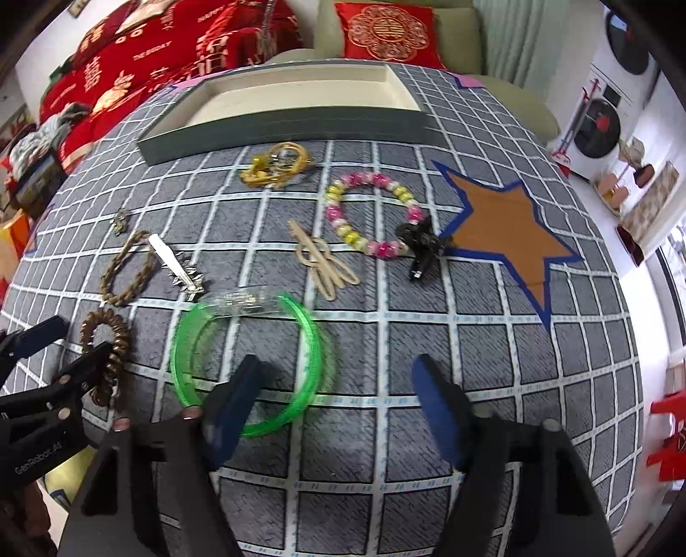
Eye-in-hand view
Which would the camera see as farther away: the brown star seen at <506, 231> or the long grey-green tray seen at <299, 120>? Reply in plain English. Of the pair the brown star seen at <506, 231> and the long grey-green tray seen at <299, 120>, the one farther out is the long grey-green tray.
Which would the camera see as farther away: point <555, 248> or point <127, 155>? Reply in plain English. Of the pair point <555, 248> and point <127, 155>, the one farther out is point <127, 155>.
Which would the camera see as farther away: the beige clip seen at <325, 261> or point <415, 419>? Reply in plain English. Of the pair the beige clip seen at <325, 261> and point <415, 419>, the one farther out is the beige clip seen at <325, 261>.
If I'm looking through this camera, how far away is point <239, 312>? Reply in plain English. Point <239, 312> is at a depth of 13.6 cm.
Measure the straight-line distance from the long grey-green tray seen at <299, 120> to the brown star seen at <506, 231>. Reply in plain English. The 3D distance between the long grey-green tray seen at <299, 120> and the brown star seen at <506, 231> comes to 19.0 cm.
